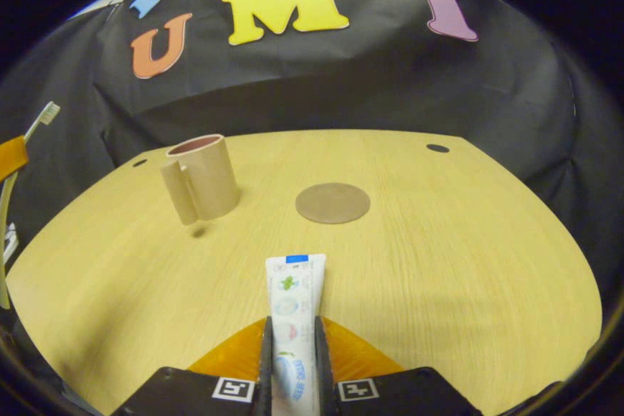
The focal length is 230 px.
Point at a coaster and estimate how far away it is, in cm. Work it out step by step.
Pixel: (333, 201)
Opposite edges: (295, 203), (370, 203)
Size in pixels = 370 - 295 = 75 px
Physical size ~ 9.3 cm
Distance from the camera = focal length * physical size / size in pixels = 230 * 9.3 / 75 = 28.5 cm
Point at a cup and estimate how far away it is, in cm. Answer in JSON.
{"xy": [201, 176], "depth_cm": 25.3}
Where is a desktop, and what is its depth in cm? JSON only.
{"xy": [447, 280], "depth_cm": 16.7}
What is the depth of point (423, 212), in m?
0.245
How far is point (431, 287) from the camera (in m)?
0.165
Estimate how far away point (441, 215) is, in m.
0.237
